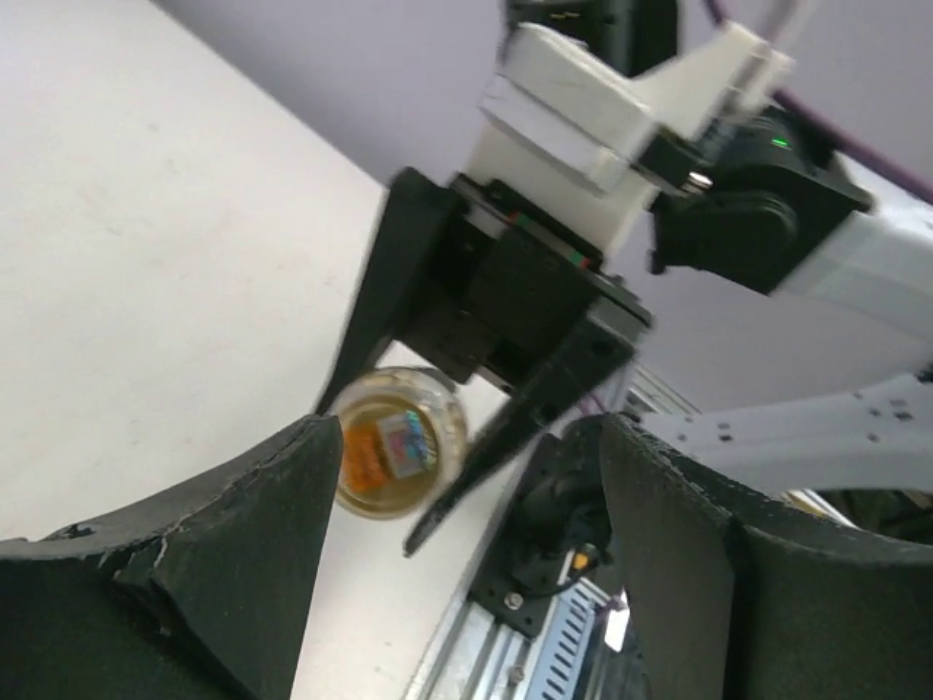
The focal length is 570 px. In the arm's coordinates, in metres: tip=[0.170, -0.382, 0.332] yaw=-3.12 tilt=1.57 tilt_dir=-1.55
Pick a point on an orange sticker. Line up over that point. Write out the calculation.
Orange sticker: pixel (365, 470)
Spot straight below the gripper: (417, 474)
Offset right in the image ≈ -0.014 m
Offset up in the image ≈ 0.001 m
Image right, in the arm's axes = (cos(yaw), sin(yaw)) = (cos(-3.12), sin(-3.12)) = (-1.000, -0.022)
Image up, in the arm's axes = (-sin(yaw), cos(yaw)) = (0.022, -1.000)
Move = offset right × image right + offset up × image up = -0.014 × (-1.000, -0.022) + 0.001 × (0.022, -1.000) = (0.014, -0.001) m
Goal = tip + move = (0.170, -0.382) + (0.014, -0.001) = (0.184, -0.383) m
Distance to move = √(0.014² + (-0.001)²) = 0.014 m
Already lined up (within 0.02 m)? 0.014 < 0.02, so yes
